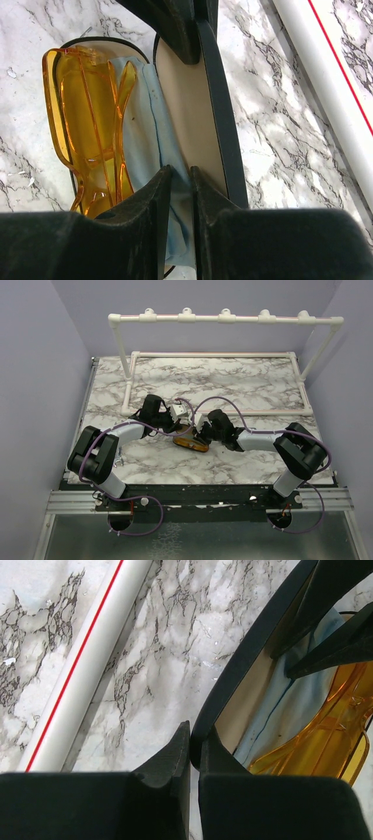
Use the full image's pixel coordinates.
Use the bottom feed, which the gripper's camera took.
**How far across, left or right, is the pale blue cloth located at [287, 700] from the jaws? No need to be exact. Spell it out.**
Two inches right

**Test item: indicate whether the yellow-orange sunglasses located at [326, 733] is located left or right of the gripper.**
Right

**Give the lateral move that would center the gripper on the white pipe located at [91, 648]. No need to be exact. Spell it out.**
Three inches left

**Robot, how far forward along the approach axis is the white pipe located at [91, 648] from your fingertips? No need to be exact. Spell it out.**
Two inches

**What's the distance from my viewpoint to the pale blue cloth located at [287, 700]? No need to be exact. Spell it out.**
Seven inches

